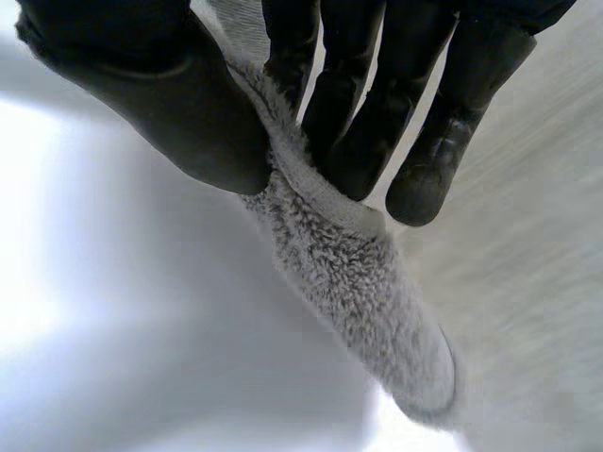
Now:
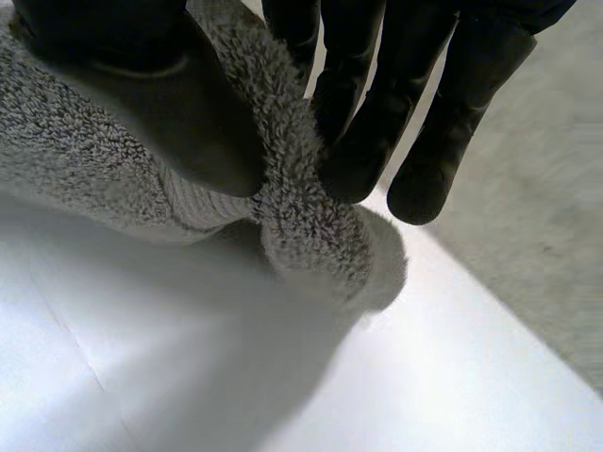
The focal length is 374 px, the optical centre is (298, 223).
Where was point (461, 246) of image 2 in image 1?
[474, 434]
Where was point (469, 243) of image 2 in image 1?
[483, 435]
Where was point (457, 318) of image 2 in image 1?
out of view
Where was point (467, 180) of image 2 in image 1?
[497, 369]
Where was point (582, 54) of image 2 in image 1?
out of view
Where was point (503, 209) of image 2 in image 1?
[529, 415]
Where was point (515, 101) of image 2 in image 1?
[567, 311]
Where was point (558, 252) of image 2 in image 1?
out of view
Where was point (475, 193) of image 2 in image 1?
[502, 386]
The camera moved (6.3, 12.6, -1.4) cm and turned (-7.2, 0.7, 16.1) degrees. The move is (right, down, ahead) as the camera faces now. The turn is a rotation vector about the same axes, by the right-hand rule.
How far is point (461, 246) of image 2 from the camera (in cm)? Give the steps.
Same point in image 1: (474, 434)
Lens distortion: small
Corrected for the turn = (474, 434) rotated by (7.2, -0.7, -16.1) degrees = (502, 324)
Shift in y = 324 - 246 = 78 px
Pixels from centre = 324 - 223 = 101 px
Depth = (focal length * move down - pixels from centre * move ahead) / shift = (374 * 12.6 - 101 * (-1.4)) / 78 = (4712.4 - (-141.4)) / 78 = 4853.8 / 78 = 62.2 cm
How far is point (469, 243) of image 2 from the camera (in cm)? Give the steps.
Same point in image 1: (483, 435)
Lens distortion: small
Corrected for the turn = (483, 435) rotated by (7.2, -0.7, -16.1) degrees = (510, 322)
Shift in y = 322 - 243 = 79 px
Pixels from centre = 322 - 223 = 99 px
Depth = (focal length * move down - pixels from centre * move ahead) / shift = (374 * 12.6 - 99 * (-1.4)) / 79 = (4712.4 - (-138.6)) / 79 = 4851 / 79 = 61.4 cm
